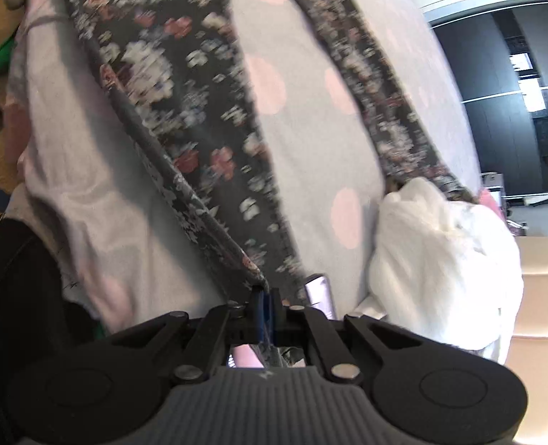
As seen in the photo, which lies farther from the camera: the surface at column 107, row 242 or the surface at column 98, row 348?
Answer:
the surface at column 107, row 242
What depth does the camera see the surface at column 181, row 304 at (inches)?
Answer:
around 6.9 inches
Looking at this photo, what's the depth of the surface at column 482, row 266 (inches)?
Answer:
around 8.8 inches
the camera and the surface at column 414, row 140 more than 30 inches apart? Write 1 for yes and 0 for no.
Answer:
0
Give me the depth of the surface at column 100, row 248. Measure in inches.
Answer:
around 5.6 inches
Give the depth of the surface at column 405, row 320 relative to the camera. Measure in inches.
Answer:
around 10.7 inches
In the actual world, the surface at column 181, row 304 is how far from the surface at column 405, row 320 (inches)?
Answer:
around 9.7 inches
